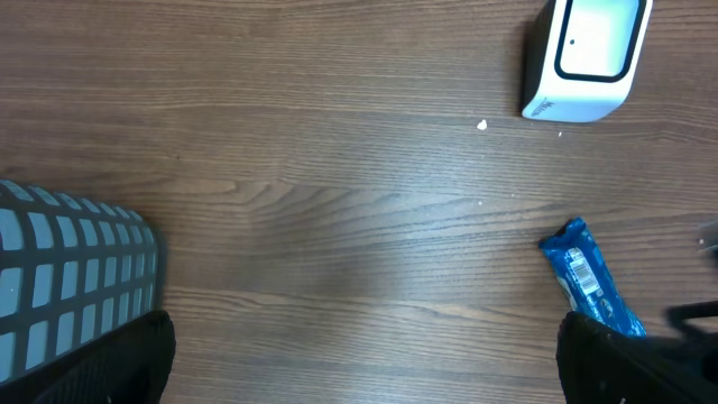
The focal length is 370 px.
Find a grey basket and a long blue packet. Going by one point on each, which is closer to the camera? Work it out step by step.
Grey basket: at (81, 247), depth ≈ 25.6 cm
Long blue packet: at (572, 251), depth ≈ 37.3 cm
Comparison: 25.6 < 37.3
Closer to the camera: grey basket
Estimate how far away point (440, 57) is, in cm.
42.1
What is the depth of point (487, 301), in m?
0.404
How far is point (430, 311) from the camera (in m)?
0.405
